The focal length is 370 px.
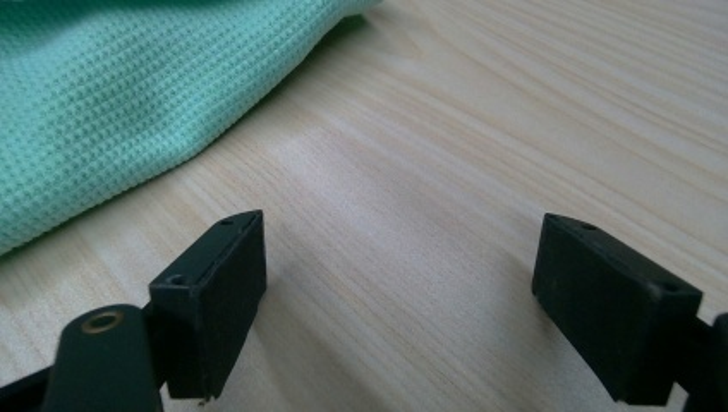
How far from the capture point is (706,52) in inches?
5.95

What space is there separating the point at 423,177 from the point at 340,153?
0.095 ft

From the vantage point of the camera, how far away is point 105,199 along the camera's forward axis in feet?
0.387

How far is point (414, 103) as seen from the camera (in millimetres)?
138

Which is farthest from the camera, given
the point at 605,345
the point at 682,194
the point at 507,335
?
the point at 682,194

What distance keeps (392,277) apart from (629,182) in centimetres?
8.4

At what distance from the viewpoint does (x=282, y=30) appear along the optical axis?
129mm

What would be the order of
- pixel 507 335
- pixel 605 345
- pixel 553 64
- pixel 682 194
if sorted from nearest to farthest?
pixel 605 345 < pixel 507 335 < pixel 682 194 < pixel 553 64

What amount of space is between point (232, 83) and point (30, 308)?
88 millimetres

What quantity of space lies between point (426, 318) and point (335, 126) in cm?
7.2

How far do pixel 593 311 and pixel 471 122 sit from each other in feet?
0.272

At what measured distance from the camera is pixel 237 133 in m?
0.132

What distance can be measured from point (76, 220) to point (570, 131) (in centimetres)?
16.7

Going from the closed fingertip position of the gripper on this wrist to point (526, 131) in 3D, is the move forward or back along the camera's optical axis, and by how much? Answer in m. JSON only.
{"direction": "forward", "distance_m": 0.019}

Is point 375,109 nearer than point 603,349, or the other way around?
point 603,349

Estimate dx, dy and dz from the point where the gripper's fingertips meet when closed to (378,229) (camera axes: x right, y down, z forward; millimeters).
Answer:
(-4, 1, 1)

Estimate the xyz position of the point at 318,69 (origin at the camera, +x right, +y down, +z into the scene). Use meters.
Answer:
(-0.018, -0.054, 0.148)

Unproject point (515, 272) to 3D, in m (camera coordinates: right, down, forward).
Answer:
(0.044, 0.019, 0.106)

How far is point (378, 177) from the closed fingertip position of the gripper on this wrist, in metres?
0.019

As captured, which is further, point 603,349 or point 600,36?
point 600,36

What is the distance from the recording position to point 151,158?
120 millimetres

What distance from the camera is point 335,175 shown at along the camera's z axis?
123 millimetres

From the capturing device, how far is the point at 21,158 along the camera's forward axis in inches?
4.03

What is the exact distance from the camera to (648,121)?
0.438 feet

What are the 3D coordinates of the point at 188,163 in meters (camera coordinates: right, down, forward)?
(-0.059, -0.014, 0.126)

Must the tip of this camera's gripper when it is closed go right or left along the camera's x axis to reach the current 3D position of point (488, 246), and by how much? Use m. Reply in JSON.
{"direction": "right", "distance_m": 0.028}
